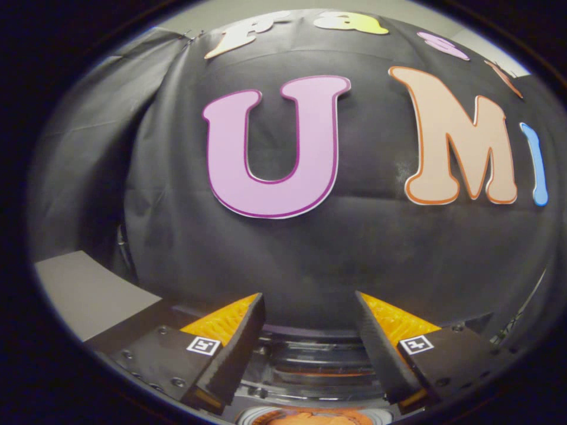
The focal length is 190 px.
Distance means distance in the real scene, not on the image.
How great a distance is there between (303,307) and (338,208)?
0.800 feet

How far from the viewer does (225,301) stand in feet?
1.395

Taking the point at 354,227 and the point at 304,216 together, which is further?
the point at 304,216

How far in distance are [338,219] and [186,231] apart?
35.3 cm

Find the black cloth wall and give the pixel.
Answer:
[345, 248]

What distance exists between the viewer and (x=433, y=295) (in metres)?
0.261

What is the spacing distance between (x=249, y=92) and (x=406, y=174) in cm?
33.4

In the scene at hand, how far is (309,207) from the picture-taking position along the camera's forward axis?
1.016 ft

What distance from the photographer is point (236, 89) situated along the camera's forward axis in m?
0.322

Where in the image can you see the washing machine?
[315, 360]

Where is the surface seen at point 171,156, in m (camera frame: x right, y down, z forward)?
(-0.289, -0.162, 0.412)

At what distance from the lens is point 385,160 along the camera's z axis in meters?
0.251

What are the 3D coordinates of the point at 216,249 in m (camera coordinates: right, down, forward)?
(-0.151, 0.093, 0.406)

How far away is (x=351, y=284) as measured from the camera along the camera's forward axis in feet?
1.030

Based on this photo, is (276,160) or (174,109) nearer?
(276,160)

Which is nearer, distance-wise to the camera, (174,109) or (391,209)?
(391,209)

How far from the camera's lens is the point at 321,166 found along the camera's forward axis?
0.933 ft

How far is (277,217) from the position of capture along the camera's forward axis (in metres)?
0.336
